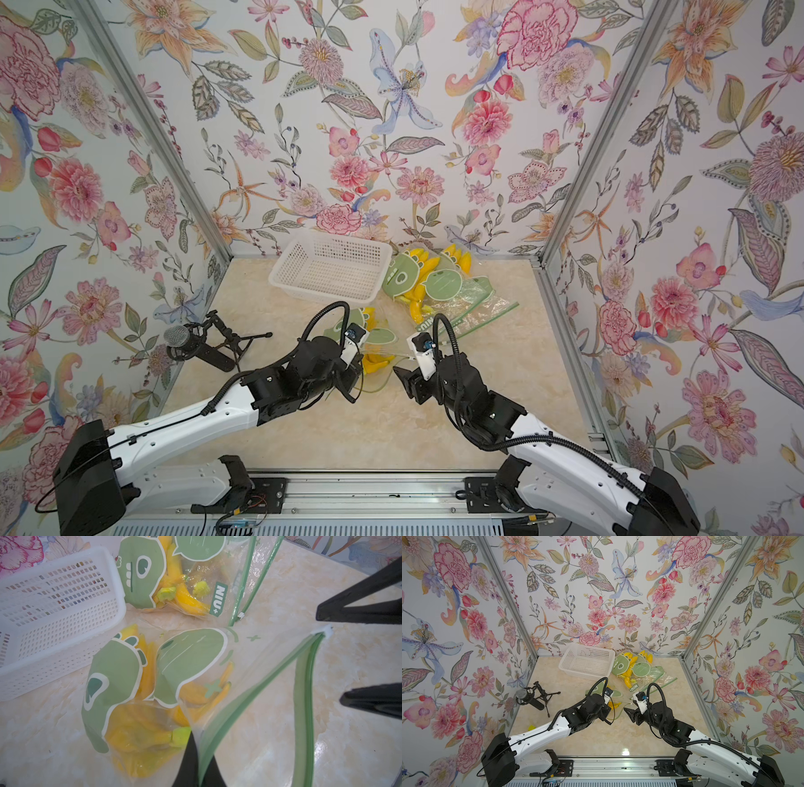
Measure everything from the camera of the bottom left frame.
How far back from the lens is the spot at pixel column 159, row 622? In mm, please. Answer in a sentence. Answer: The camera is separated from the spot at pixel column 159, row 622 by 362 mm.
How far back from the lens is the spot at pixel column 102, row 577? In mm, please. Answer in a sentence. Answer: The camera is separated from the spot at pixel column 102, row 577 by 378 mm.
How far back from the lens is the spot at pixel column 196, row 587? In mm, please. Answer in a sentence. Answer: The camera is separated from the spot at pixel column 196, row 587 by 301 mm.
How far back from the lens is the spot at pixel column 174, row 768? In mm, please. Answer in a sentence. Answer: The camera is separated from the spot at pixel column 174, row 768 by 224 mm.
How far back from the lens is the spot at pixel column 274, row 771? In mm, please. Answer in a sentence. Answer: The camera is separated from the spot at pixel column 274, row 771 by 213 mm.
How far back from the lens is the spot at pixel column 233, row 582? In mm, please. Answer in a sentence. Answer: The camera is separated from the spot at pixel column 233, row 582 by 291 mm.
